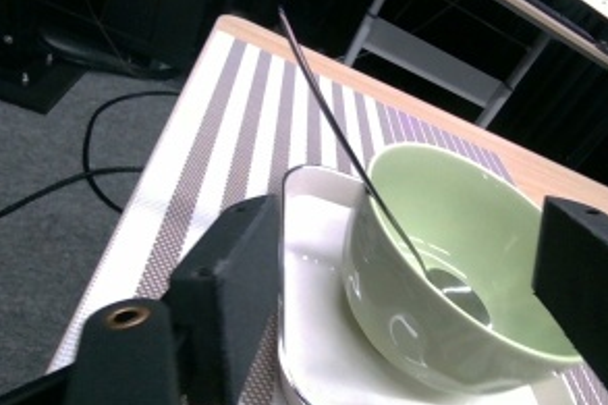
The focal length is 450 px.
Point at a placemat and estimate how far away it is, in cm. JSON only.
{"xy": [247, 129], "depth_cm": 29.2}
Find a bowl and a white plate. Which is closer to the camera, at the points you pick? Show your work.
Bowl: at (467, 219), depth: about 24.9 cm
White plate: at (355, 399), depth: about 18.0 cm
Comparison: 18.0 < 24.9
Closer to the camera: white plate
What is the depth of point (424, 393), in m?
0.198
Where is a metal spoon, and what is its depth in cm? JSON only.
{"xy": [459, 287], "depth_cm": 23.3}
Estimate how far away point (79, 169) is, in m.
1.074
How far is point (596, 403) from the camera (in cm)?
25.4
